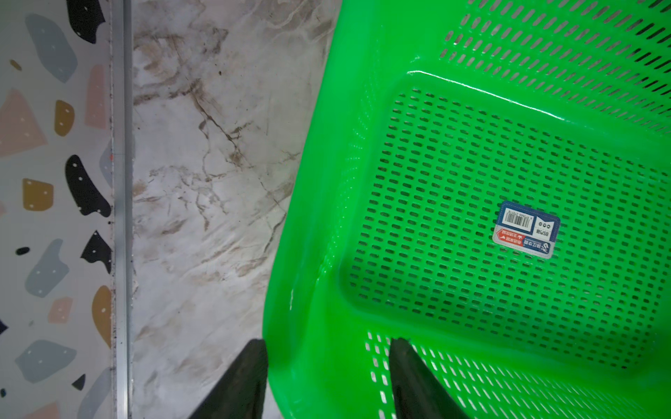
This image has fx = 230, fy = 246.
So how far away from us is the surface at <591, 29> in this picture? Approximately 134mm.
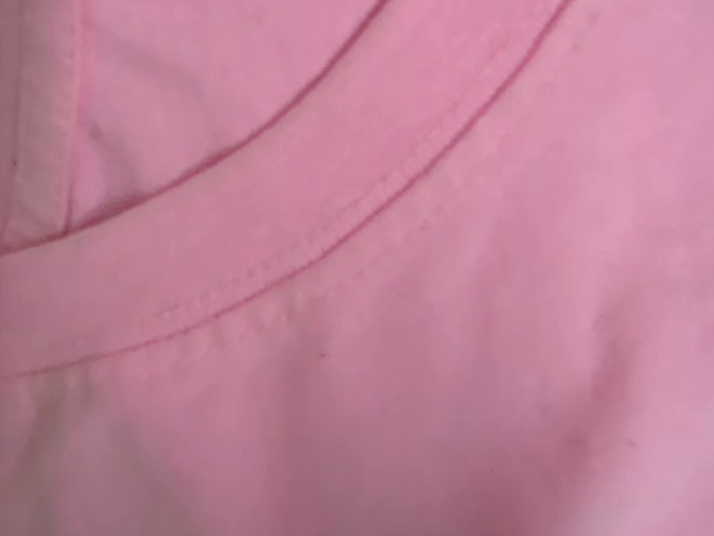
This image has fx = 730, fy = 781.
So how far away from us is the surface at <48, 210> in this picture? Approximately 93mm.
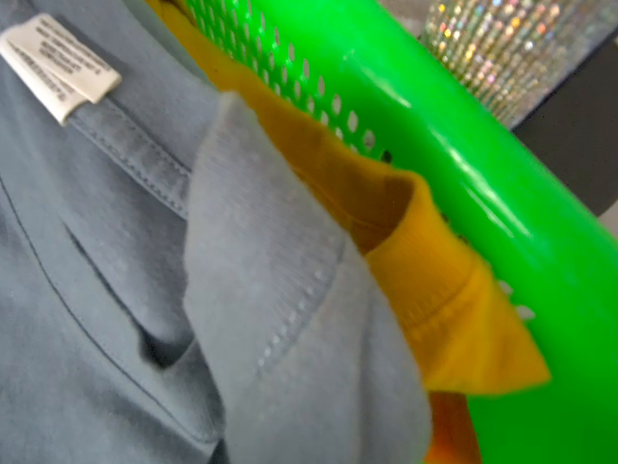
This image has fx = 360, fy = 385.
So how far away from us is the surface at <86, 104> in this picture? Approximately 83mm.
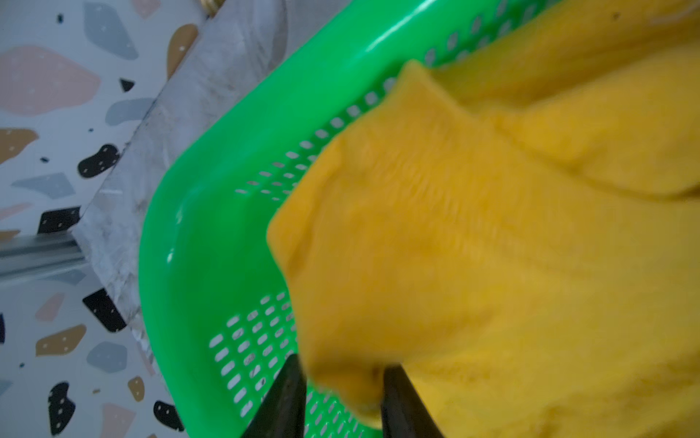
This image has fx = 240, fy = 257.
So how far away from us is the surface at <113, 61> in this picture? Approximately 198mm.
